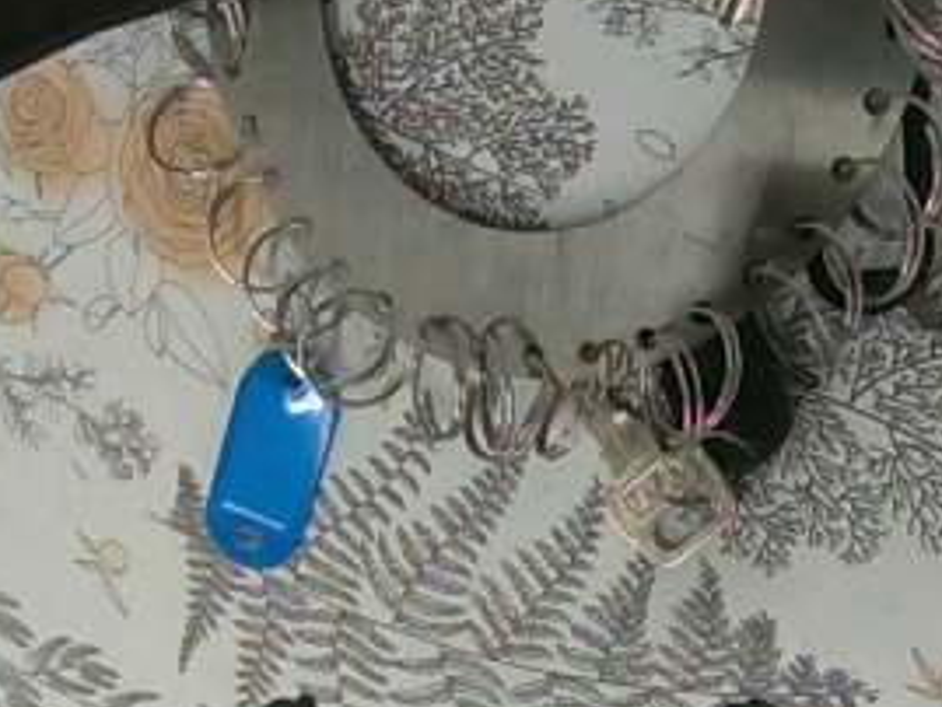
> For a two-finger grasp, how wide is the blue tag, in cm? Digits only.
2.4
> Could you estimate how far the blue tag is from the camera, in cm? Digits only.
28.8
